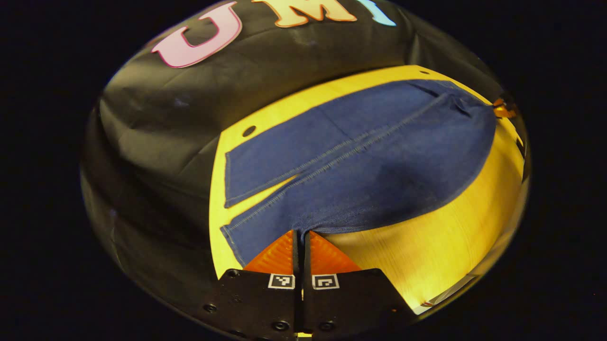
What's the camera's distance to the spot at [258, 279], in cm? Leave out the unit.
7
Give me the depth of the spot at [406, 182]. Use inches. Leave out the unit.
7
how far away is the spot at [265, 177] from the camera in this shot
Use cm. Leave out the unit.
30
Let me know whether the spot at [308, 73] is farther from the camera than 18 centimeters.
yes
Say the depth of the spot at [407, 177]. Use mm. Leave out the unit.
185
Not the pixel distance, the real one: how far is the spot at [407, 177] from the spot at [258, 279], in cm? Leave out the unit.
22
